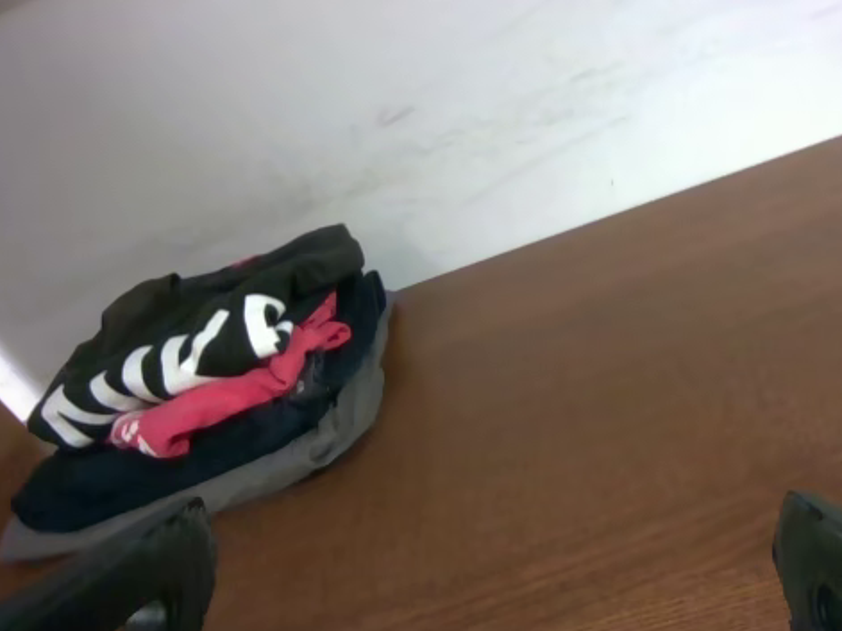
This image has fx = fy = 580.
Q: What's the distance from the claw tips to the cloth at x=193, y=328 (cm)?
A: around 37.9 cm
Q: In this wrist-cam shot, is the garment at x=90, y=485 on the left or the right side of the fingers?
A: left
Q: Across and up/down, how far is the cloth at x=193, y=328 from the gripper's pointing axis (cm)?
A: left 21.5 cm and down 11.2 cm
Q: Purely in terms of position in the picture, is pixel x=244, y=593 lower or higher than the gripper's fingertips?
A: lower
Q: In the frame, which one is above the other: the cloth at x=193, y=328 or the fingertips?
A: the cloth at x=193, y=328
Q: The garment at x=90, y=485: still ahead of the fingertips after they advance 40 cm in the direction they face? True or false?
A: false
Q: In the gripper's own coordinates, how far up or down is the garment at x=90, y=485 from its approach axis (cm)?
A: down 21.5 cm
